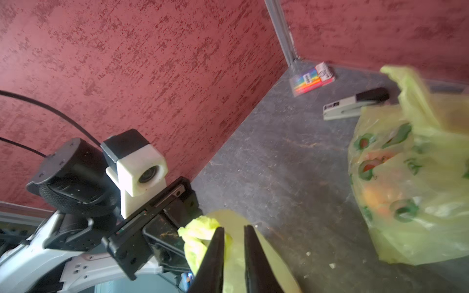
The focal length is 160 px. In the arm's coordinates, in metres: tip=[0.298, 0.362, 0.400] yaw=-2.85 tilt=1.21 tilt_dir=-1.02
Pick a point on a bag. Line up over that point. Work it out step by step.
Bag: at (409, 145)
Where the gripper would land: (334, 272)
Error right in the image ~ 0.168 m
Error up in the image ~ 0.130 m
Image right, in the arm's axes = (cos(yaw), sin(yaw)) = (cos(-2.85), sin(-2.85)) = (-0.958, -0.287)
Image up, in the arm's axes = (-sin(yaw), cos(yaw)) = (0.287, -0.958)
Move = error right * image right + error up * image up = 0.168 * (-0.958, -0.287) + 0.130 * (0.287, -0.958) = (-0.124, -0.173) m
New position = tip + move = (0.298, 0.362) + (-0.124, -0.173) = (0.174, 0.189) m
Length of the move = sqrt((-0.124)**2 + (-0.173)**2) = 0.213 m
Lined up already (within 0.02 m)? 0.213 >= 0.02, so no
